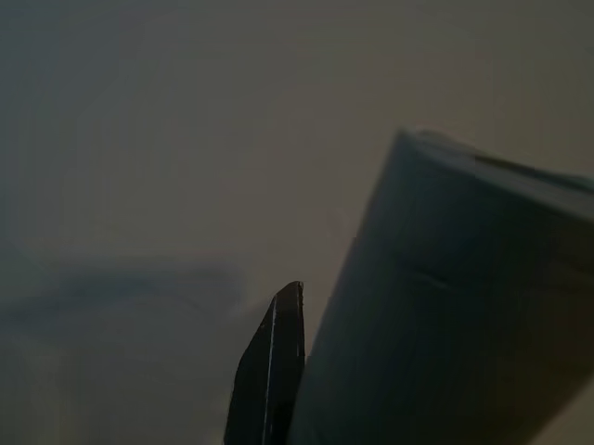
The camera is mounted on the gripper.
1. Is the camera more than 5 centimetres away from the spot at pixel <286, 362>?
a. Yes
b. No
a.
